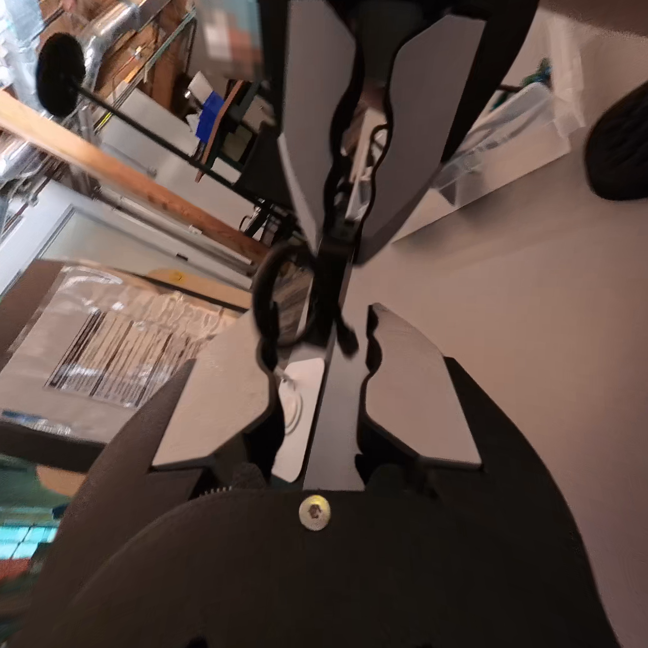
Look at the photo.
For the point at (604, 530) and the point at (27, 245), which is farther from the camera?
Checking the point at (604, 530) against the point at (27, 245), the farther from the camera turns out to be the point at (27, 245).
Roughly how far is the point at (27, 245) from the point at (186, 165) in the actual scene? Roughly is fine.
Measured point to point, the point at (27, 245) and the point at (186, 165) are 2.8 metres apart.
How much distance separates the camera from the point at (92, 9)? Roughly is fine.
The camera sees the point at (92, 9) at a depth of 3.3 metres.
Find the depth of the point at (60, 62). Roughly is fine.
The distance from the camera to the point at (60, 62) comes out to 1.4 metres.
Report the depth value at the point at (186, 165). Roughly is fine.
As far as I can tell, the point at (186, 165) is 4.9 metres from the camera.
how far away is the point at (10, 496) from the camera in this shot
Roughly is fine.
The distance from the camera to the point at (10, 496) comes out to 4.7 metres.
